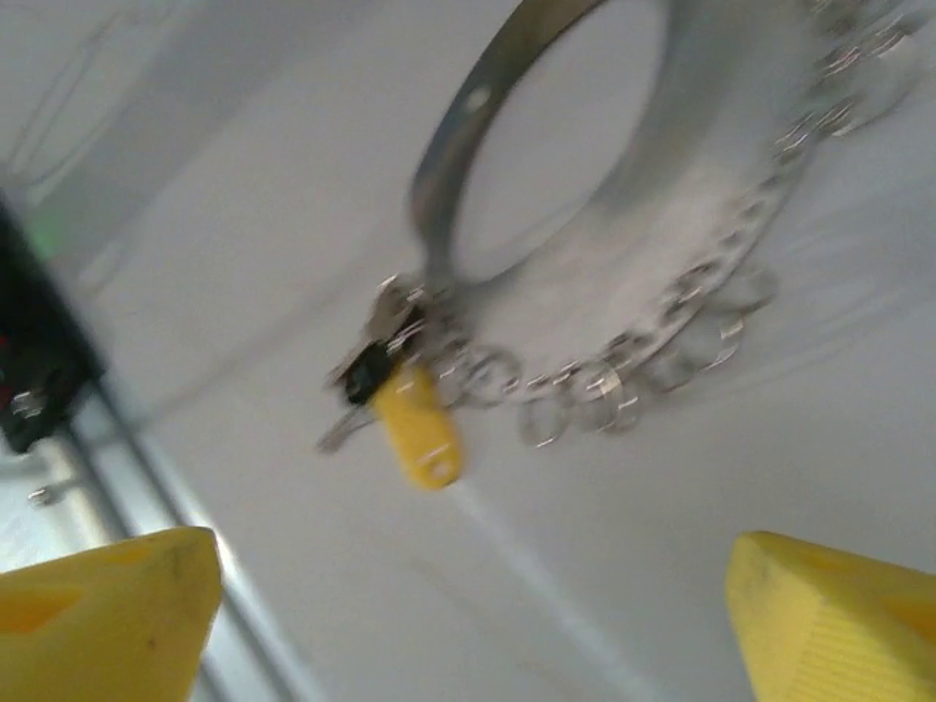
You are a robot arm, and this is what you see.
The yellow tag at 417,423 measures 2.3cm across.
From where the picture was taken, the yellow tag at 417,423 is about 20.4cm away.
The object referred to as the yellow tag at 417,423 is roughly 4.3cm long.
